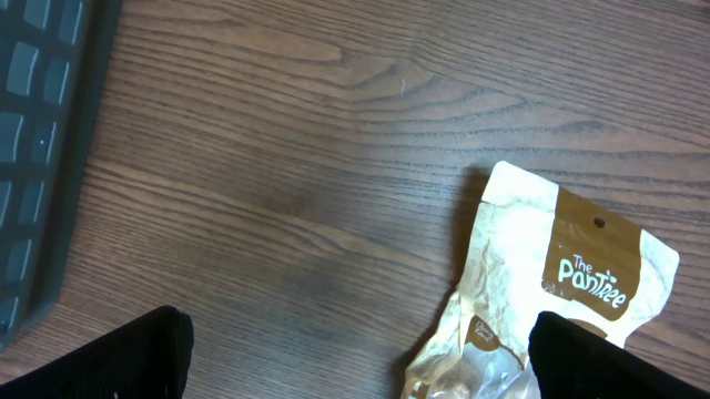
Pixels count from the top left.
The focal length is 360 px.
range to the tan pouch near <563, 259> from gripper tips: 16.1 cm
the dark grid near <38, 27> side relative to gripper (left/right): left
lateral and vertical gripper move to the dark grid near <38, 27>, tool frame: 16.5 cm left, 7.1 cm up
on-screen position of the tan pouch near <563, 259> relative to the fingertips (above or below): above
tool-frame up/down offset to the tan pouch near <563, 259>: 4.8 cm down
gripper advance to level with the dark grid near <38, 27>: 13.6 cm
